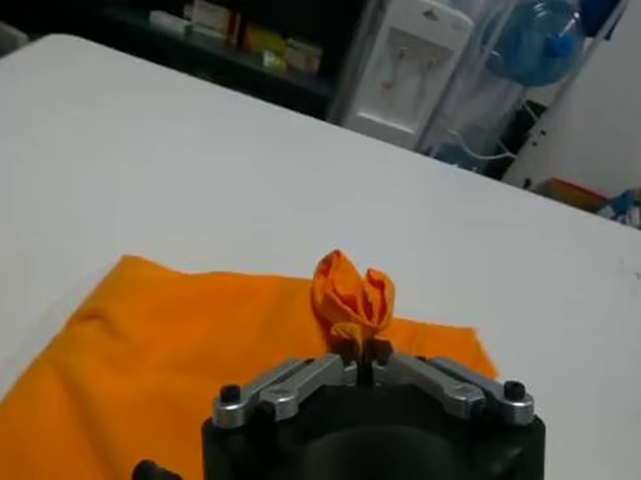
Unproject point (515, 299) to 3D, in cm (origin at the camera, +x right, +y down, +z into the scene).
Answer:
(21.2, 6.4, 45.6)

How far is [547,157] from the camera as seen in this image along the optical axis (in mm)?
2069

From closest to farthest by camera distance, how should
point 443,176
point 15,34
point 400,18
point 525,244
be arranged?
point 525,244 < point 443,176 < point 400,18 < point 15,34

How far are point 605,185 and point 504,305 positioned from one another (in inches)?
84.79

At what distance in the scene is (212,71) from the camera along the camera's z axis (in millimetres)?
1854

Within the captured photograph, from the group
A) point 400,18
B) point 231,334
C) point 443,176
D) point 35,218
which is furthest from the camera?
point 400,18

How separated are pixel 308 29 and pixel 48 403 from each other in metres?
1.830

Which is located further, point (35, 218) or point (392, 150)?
point (392, 150)

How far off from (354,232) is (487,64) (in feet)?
5.402

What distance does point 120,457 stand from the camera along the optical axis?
0.705 feet

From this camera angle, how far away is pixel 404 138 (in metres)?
1.677

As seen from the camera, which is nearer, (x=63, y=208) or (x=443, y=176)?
(x=63, y=208)

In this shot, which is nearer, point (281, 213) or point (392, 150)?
point (281, 213)

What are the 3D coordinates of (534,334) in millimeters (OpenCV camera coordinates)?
(217, 96, 423)

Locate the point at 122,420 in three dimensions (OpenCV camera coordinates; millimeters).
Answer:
(-108, 98, 235)

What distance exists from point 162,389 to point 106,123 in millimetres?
320

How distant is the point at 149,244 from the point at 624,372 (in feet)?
1.557

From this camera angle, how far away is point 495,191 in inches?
25.55

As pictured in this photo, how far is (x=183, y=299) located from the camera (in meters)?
0.291

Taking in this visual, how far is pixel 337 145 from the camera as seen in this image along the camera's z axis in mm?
592

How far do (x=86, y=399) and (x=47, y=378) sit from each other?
0.025m

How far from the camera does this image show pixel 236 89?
191.1 centimetres

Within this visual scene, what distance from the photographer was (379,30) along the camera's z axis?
4.728ft
